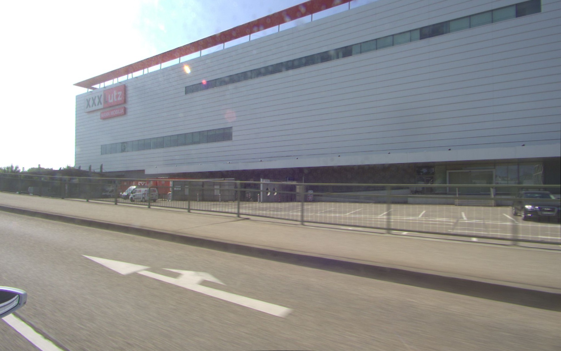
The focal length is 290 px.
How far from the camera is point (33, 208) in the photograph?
38.2 feet

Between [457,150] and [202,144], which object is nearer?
[457,150]

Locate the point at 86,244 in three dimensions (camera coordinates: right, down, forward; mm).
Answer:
(-4613, 1440, 6801)

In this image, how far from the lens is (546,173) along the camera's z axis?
31801 mm

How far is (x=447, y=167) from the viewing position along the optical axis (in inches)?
1432

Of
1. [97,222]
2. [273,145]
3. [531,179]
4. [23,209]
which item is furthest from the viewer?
[273,145]

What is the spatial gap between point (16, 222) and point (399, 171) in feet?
128

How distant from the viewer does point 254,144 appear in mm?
50840

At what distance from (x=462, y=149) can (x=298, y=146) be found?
2254 cm

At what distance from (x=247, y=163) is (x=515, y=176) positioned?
114ft

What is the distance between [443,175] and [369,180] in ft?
30.3

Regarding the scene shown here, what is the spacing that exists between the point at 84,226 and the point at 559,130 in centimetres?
4276

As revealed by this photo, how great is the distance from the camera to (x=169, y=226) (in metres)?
8.13

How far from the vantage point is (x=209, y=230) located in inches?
298

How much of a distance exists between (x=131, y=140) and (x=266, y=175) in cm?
3925

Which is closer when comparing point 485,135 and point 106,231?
point 106,231

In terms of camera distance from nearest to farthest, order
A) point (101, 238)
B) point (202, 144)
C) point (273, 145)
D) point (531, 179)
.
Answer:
point (101, 238) → point (531, 179) → point (273, 145) → point (202, 144)

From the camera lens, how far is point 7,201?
1410cm

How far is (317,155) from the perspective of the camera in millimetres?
44738

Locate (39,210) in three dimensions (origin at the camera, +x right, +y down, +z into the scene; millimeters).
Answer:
(-9425, 1121, 11177)

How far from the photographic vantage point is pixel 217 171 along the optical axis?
49.1m

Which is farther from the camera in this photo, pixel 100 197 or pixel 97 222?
pixel 100 197

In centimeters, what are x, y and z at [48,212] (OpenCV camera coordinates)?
(-873, 113, 1076)
